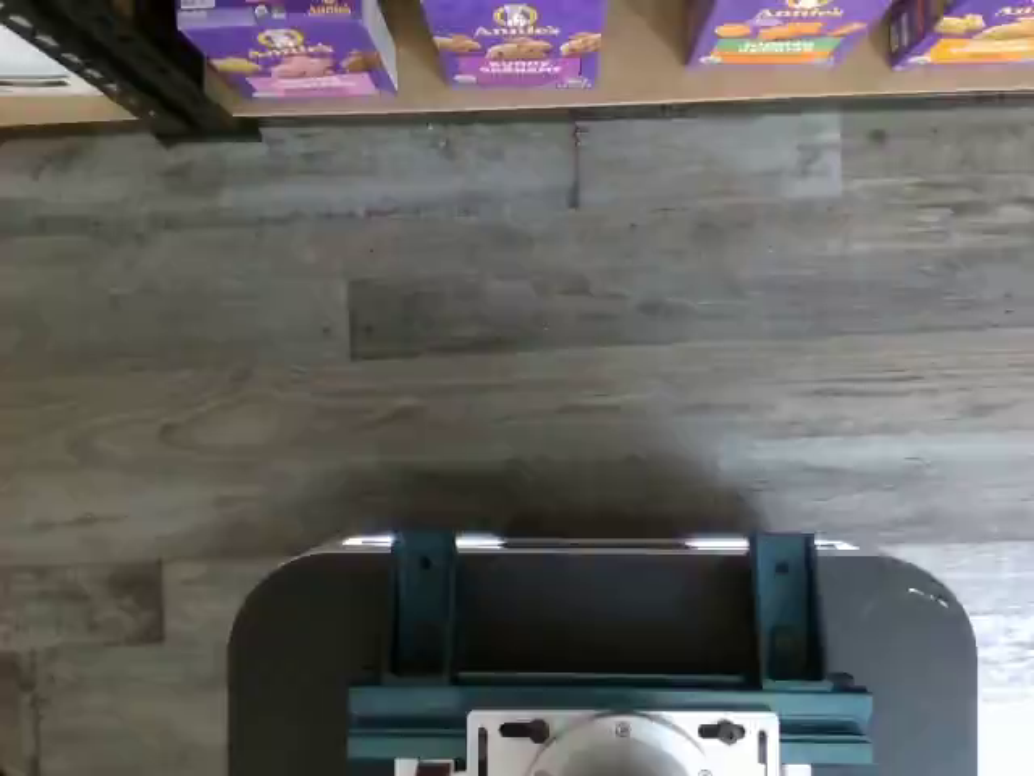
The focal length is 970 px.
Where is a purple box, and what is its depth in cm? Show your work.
Position in the image: (281, 47)
Edges: (199, 49), (393, 49)
Apparent size = 393 - 199 = 194 px
Physical size: about 16.3 cm
Depth = focal length * physical size / apparent size = 970 * 16.3 / 194 = 81.5 cm
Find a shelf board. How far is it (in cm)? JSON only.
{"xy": [648, 31], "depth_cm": 91.6}
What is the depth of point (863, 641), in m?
0.66
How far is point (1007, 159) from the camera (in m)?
0.98
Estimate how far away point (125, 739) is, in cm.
99.2
